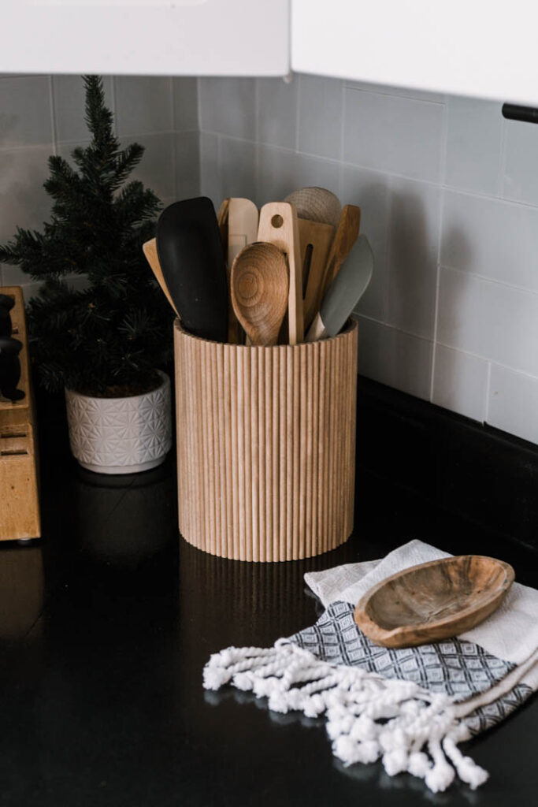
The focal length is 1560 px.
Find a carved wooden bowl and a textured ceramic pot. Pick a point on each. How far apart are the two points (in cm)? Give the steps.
Carved wooden bowl: at (434, 600), depth: about 124.9 cm
Textured ceramic pot: at (120, 430), depth: about 148.7 cm
Difference across the image: about 30.5 cm
Depth difference = 148.7 - 124.9 = 23.8 cm
Distance = sqrt(difference across the image^2 + depth difference^2) = sqrt(30.5^2 + 23.8^2) = 38.7 cm
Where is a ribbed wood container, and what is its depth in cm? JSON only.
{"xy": [266, 446], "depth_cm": 130.1}
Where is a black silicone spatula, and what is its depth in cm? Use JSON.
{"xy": [195, 265], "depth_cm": 130.5}
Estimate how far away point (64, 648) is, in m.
1.240
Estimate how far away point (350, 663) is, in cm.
118.9
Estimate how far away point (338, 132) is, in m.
1.489
